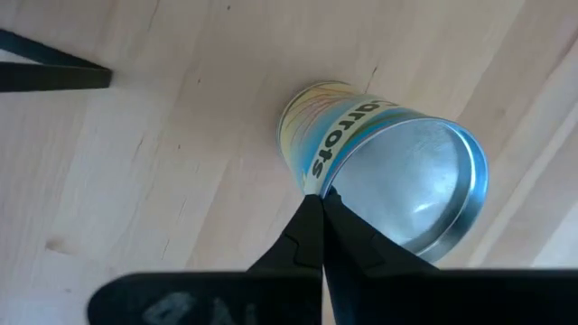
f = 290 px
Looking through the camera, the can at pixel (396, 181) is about 126 mm away.
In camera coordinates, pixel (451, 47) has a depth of 202 mm.
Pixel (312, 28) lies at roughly 188 mm from the camera.
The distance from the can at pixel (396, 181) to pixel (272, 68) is 111 mm.
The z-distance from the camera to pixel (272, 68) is 192 mm.
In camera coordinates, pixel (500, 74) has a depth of 211 mm.
